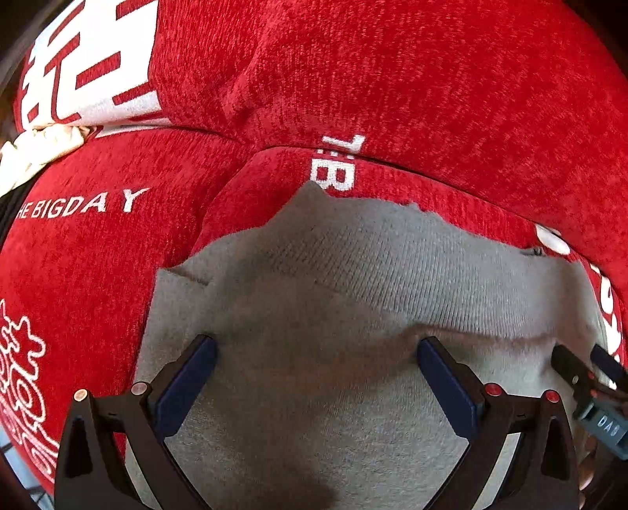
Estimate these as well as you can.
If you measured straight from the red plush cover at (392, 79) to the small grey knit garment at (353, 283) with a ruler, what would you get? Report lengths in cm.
Around 12.5 cm, point to point.
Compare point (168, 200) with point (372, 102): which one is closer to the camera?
Point (372, 102) is nearer.
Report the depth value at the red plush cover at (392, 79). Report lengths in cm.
10.7 cm, roughly.
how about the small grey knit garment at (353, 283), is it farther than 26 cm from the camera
No.
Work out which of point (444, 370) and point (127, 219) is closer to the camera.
Point (444, 370) is nearer.
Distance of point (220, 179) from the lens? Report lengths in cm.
Roughly 20.1 cm.
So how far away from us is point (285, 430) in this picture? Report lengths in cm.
Estimated at 9.2 cm.
